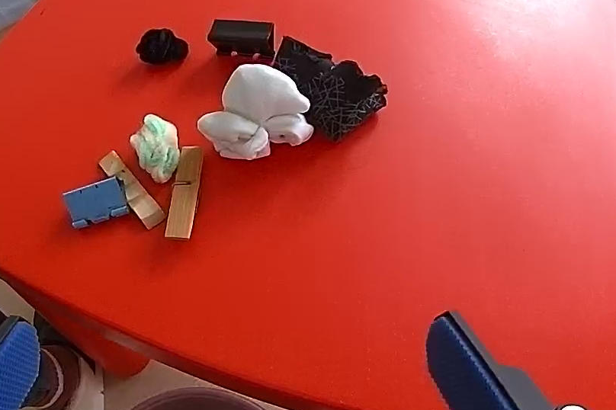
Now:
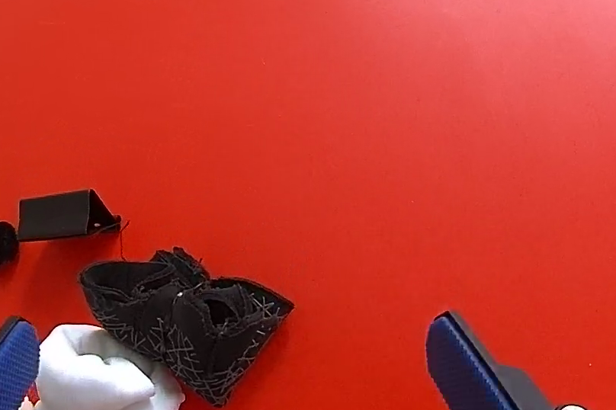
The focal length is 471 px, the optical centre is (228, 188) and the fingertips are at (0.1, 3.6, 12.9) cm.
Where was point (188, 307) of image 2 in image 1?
[347, 63]
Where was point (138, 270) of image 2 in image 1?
[310, 52]
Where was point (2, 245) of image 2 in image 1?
[177, 49]
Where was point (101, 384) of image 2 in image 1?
[287, 85]
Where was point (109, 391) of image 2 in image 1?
[289, 92]
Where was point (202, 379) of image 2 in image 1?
[340, 107]
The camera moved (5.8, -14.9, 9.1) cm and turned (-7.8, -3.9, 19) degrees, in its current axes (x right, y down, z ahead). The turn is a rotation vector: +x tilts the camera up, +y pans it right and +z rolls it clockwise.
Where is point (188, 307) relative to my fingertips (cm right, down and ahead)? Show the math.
Same point in image 1: (347, 63)
Lens distortion: small
Corrected for the turn = (347, 63) rotated by (7.8, 3.9, -19) degrees = (327, -51)
Parallax in y = -51 - 307 = -358 px
Pixels from centre = -51 - 188 = -239 px
Depth = (focal length * move down - pixels from centre * move ahead) / parallax = (471 * (-14.9) - (-239) * 9.1) / (-358) = (-7017.9 - (-2174.9)) / (-358) = -4843 / (-358) = 13.5 cm
Right of the camera = (x - centre x) * depth / focal length = (188 - 228) * 13.5 / 471 = -1.1 cm
Down from the camera = (y - centre y) * depth / focal length = (307 - 188) * 13.5 / 471 = 3.4 cm
Offset = (right, down, depth) - fingertips = (-1.1, 3.4, 13.5) - (0.1, 3.6, 12.9) = (-1.2, -0.2, 0.6) cm
Between the fingers? maybe
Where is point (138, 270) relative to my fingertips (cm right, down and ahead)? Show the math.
Same point in image 1: (310, 52)
Lens distortion: small
Corrected for the turn = (310, 52) rotated by (7.8, 3.9, -19) degrees = (285, -48)
Parallax in y = -48 - 270 = -318 px
Pixels from centre = -48 - 188 = -236 px
Depth = (focal length * move down - pixels from centre * move ahead) / parallax = (471 * (-14.9) - (-236) * 9.1) / (-318) = (-7017.9 - (-2147.6)) / (-318) = -4870.3 / (-318) = 15.3 cm
Right of the camera = (x - centre x) * depth / focal length = (138 - 228) * 15.3 / 471 = -2.9 cm
Down from the camera = (y - centre y) * depth / focal length = (270 - 188) * 15.3 / 471 = 2.7 cm
Offset = (right, down, depth) - fingertips = (-2.9, 2.7, 15.3) - (0.1, 3.6, 12.9) = (-3.0, -0.9, 2.4) cm
Between the fingers? no
